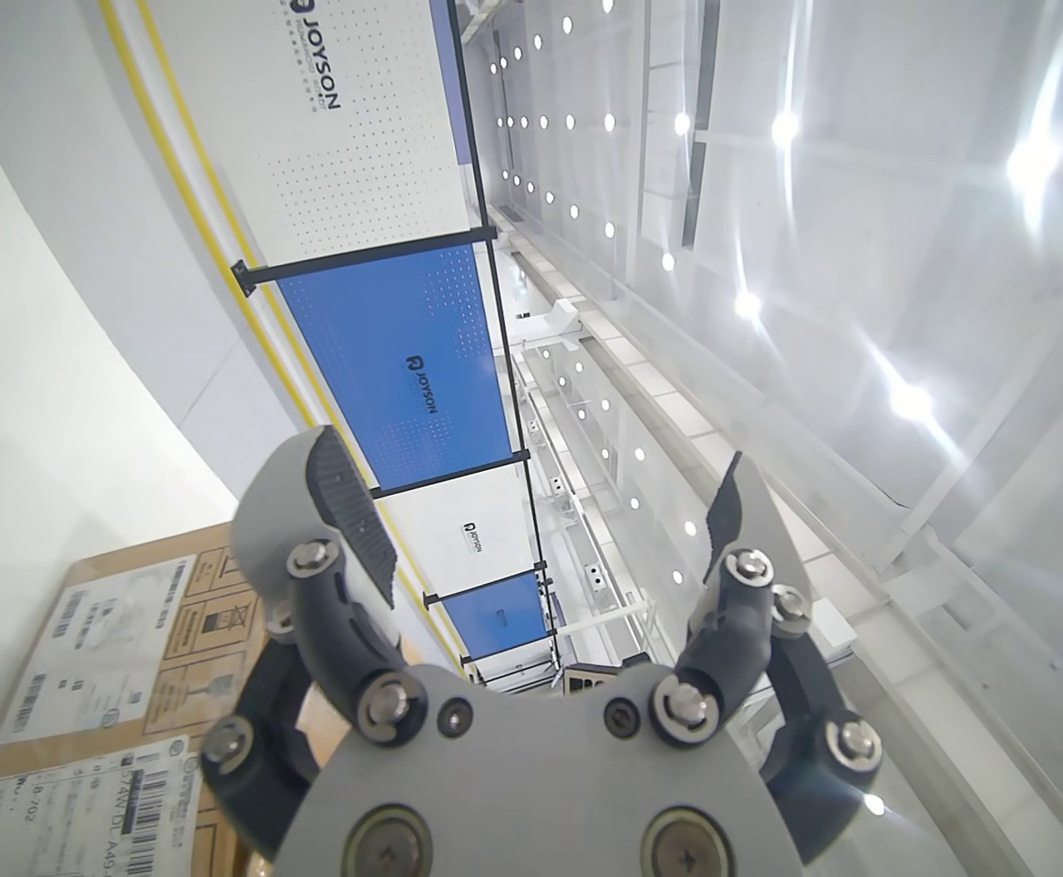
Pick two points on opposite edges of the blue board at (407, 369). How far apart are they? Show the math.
Physical size ≈ 92.5 cm
Edge pixels: (329, 385), (492, 352)
Apparent size = √((492 - 329)² + (385 - 352)²) = 166 px
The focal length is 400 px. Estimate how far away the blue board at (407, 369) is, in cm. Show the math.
Depth = focal length · physical size / apparent size = 400 · 92.5 / 166 = 222.9 cm
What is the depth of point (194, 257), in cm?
139.7
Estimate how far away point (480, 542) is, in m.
3.285
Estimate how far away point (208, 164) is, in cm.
149.0
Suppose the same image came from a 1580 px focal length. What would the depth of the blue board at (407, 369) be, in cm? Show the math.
Depth = focal length · physical size / apparent size = 1580 · 92.5 / 166 = 880.4 cm
